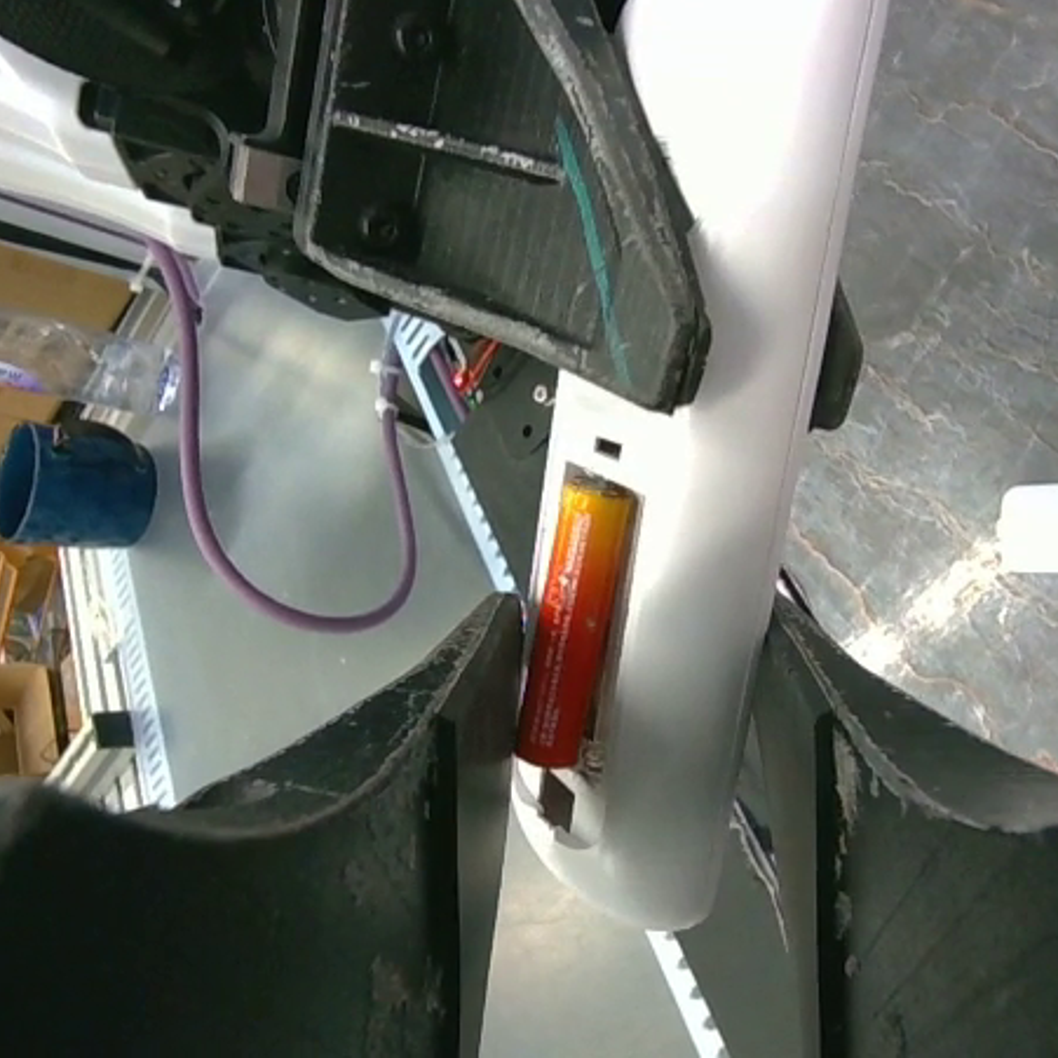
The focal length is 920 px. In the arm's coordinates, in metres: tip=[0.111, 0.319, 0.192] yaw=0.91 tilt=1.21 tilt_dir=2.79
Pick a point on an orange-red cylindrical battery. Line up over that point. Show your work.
Orange-red cylindrical battery: pixel (592, 536)
Going straight down, the gripper lands at: (634, 608)
Offset right in the picture ≈ 0.010 m (measured parallel to the ground, though from here the point appears left of the landing spot)
Offset up in the picture ≈ 0.008 m
Picture right, in the arm's axes = (cos(yaw), sin(yaw)) = (cos(0.91), sin(0.91)) = (0.614, 0.790)
Picture up, in the arm's axes = (-sin(yaw), cos(yaw)) = (-0.790, 0.614)
Move = offset right × picture right + offset up × picture up = 0.010 × (0.614, 0.790) + 0.008 × (-0.790, 0.614) = (0.000, 0.013) m
New position = tip + move = (0.111, 0.319) + (0.000, 0.013) = (0.111, 0.332) m
Distance to move = √(0.000² + 0.013²) = 0.013 m
Lined up before the move (within 0.02 m)? 0.013 < 0.02, so yes
